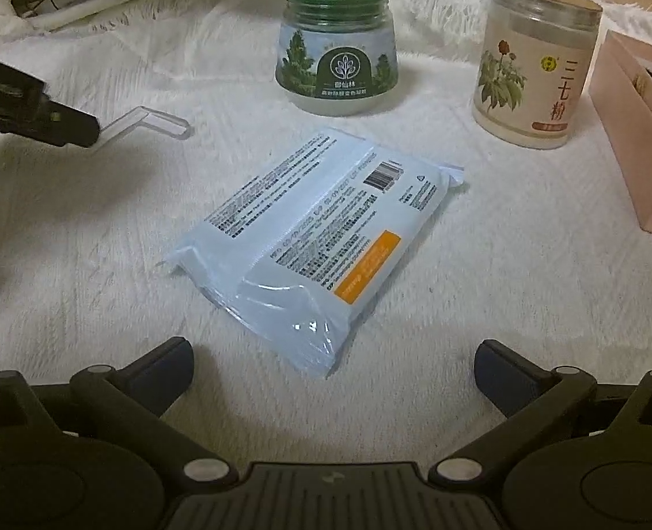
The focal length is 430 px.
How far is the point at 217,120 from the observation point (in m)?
0.268

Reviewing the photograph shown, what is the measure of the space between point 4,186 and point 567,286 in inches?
12.91

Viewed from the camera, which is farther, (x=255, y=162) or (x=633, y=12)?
(x=633, y=12)

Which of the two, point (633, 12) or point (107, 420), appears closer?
point (107, 420)

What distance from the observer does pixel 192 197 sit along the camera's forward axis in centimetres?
21.2

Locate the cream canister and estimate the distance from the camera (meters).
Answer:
(535, 63), 0.209 meters

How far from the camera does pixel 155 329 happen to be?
6.12 inches

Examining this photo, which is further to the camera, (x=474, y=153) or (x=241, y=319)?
(x=474, y=153)

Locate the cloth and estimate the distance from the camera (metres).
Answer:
(40, 256), 0.181 metres

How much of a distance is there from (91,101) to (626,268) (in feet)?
1.237

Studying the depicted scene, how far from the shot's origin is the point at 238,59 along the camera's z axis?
337mm

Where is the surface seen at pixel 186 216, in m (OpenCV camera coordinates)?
(-0.068, -0.023, 0.201)

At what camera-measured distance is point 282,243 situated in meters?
0.172

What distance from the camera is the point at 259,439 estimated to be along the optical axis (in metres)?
0.128

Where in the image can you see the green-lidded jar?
[337, 48]

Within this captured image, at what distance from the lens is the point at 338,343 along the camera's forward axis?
153mm

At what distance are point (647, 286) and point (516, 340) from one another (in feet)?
0.289

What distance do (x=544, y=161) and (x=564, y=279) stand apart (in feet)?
0.334

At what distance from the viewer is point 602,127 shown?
10.79 inches

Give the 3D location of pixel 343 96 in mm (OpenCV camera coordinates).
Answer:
(11, -104, 251)
